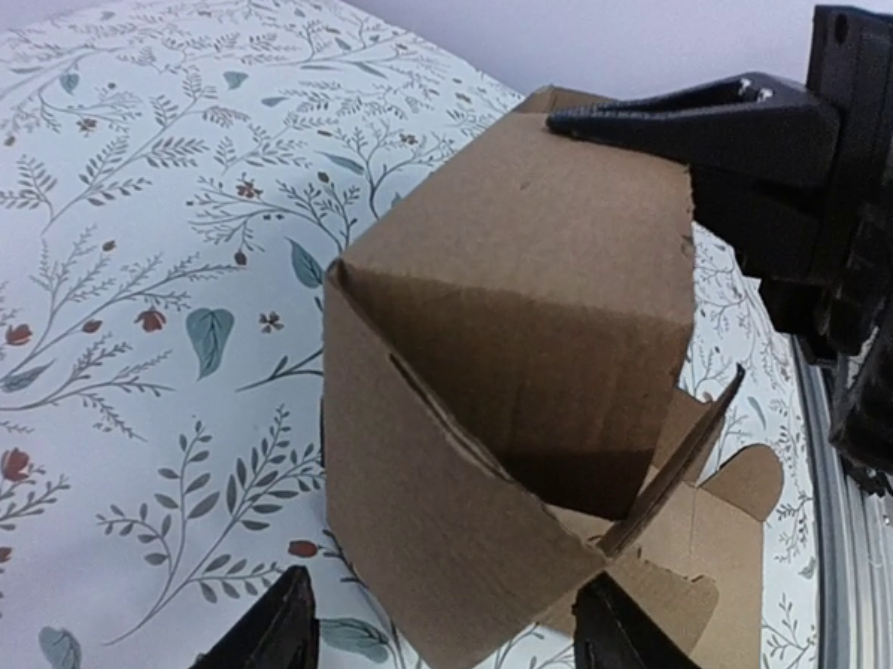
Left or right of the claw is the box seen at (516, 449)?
I'd say right.
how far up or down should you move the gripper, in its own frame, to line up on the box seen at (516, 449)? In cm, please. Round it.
It's 3 cm up.
